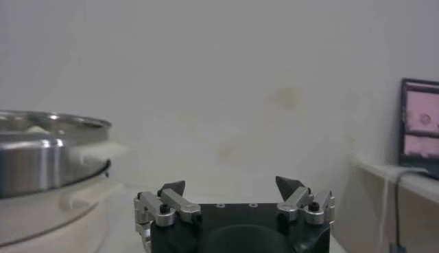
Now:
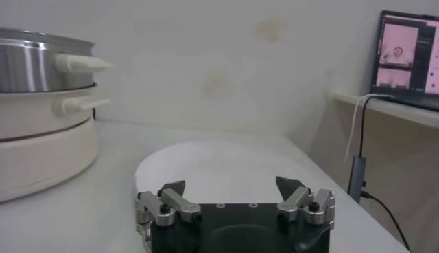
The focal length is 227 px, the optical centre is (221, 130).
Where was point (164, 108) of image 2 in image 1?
[178, 173]
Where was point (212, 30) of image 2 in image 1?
[230, 98]
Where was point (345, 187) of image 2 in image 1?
out of view
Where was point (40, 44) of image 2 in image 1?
[58, 141]
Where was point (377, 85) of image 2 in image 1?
[406, 153]
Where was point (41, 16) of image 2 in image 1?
[71, 86]
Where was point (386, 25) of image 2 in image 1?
[409, 93]
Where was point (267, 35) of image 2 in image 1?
[285, 102]
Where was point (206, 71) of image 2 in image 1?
[223, 137]
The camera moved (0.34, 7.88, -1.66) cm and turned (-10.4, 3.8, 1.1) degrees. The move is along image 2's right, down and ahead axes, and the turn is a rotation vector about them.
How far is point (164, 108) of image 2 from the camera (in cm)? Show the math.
Match in image 1: (178, 173)
Lens distortion: small
With the camera's turn undone = (178, 173) rotated by (10.4, -3.8, -1.1) degrees = (164, 133)
Shift in y = 133 - 108 = 25 px
Pixels from centre = 133 - 130 = 3 px
Depth = (focal length * move down - pixels from centre * move ahead) / shift = (227 * 7.88 - 3 * (-1.66)) / 25 = (1788.76 - (-4.98)) / 25 = 1793.74 / 25 = 71.7 cm
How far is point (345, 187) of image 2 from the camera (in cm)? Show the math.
Match in image 1: out of view, so can't triangulate
Depth ≈ 83.5 cm
